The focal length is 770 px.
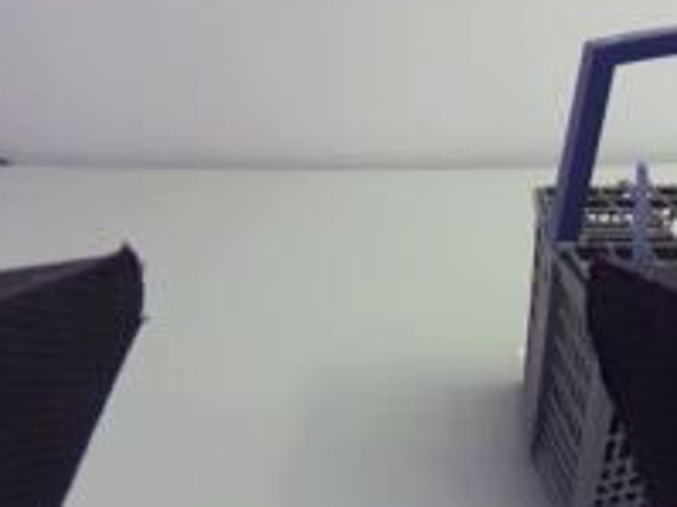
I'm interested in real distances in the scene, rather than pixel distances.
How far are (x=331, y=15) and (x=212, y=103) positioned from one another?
15.5 cm

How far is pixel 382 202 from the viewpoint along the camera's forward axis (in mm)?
713

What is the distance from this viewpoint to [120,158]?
0.809m

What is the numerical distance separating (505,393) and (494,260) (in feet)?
0.608

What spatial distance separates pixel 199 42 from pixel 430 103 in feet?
0.820

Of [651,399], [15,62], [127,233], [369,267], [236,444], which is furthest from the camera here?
[15,62]

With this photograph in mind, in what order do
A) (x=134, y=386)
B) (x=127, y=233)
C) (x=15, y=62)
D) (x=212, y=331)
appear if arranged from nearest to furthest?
(x=134, y=386), (x=212, y=331), (x=127, y=233), (x=15, y=62)

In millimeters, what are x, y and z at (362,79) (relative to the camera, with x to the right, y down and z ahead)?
(24, -178, 781)

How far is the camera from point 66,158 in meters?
0.808

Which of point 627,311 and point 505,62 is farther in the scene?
point 505,62

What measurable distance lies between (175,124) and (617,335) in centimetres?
74.1

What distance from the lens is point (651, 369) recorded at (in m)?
0.088

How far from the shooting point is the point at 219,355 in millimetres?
469

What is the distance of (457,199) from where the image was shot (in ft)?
2.364

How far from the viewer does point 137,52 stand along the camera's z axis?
76.1 cm

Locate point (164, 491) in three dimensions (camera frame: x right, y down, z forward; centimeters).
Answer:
(-8.2, 11.7, 35.3)

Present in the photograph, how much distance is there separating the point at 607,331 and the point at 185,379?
1.213 feet

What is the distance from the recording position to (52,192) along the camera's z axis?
2.367ft

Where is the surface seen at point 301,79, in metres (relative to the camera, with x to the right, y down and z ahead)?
(-0.039, -0.178, 0.779)

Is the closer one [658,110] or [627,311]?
[627,311]

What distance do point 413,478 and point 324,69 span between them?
50.8 centimetres

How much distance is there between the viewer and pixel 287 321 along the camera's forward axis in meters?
0.510
